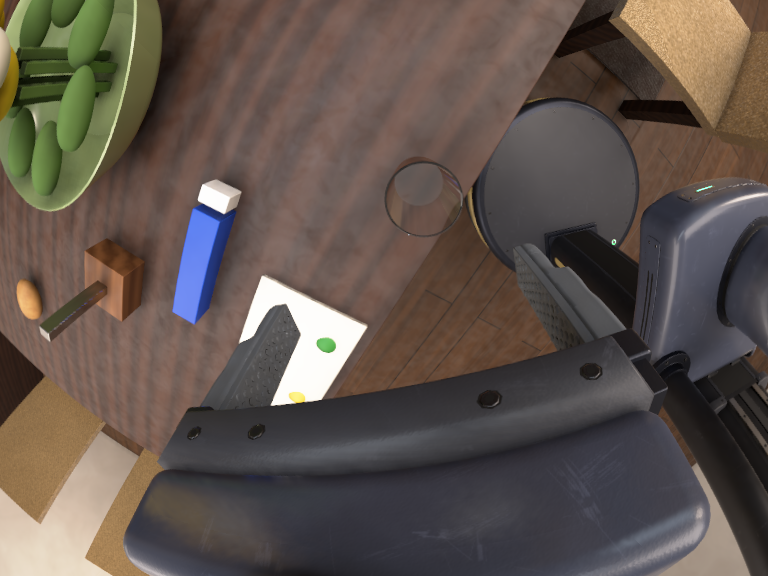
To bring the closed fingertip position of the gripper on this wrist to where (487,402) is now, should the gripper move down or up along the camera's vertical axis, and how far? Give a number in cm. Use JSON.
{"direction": "down", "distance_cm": 1.8}

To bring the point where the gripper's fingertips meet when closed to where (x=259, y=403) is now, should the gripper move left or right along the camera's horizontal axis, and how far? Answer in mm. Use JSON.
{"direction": "left", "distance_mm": 55}

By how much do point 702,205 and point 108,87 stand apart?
783 millimetres

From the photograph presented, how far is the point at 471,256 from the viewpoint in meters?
1.238

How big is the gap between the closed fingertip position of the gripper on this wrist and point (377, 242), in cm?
28.3

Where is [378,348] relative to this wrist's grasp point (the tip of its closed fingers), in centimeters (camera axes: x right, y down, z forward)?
(-3.2, 26.4, 130.4)

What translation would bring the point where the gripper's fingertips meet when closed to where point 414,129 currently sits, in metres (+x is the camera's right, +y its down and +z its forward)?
(0.029, -0.189, 0.207)

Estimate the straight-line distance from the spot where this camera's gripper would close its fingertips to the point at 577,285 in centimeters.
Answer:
8.1

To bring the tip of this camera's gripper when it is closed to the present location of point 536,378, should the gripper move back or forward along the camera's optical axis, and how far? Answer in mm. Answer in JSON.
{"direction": "back", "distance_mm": 98}

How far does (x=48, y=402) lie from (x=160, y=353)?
1.359 metres

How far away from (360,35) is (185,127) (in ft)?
0.852

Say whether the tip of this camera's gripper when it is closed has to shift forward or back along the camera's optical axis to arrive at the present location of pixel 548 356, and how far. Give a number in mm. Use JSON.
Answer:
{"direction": "back", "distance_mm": 94}

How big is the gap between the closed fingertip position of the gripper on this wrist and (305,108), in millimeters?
313

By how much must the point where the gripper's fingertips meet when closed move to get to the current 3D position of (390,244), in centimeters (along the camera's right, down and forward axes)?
(0.1, -5.9, 27.6)

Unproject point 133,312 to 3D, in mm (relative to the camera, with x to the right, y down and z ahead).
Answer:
(-478, 47, 514)

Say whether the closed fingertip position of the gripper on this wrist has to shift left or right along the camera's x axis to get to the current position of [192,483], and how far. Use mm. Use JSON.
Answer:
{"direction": "left", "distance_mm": 48}

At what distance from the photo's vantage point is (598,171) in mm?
814

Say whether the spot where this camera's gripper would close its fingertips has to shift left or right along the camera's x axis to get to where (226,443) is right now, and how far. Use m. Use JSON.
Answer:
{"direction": "left", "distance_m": 0.043}

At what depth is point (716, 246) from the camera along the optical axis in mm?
242

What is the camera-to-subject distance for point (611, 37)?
545mm
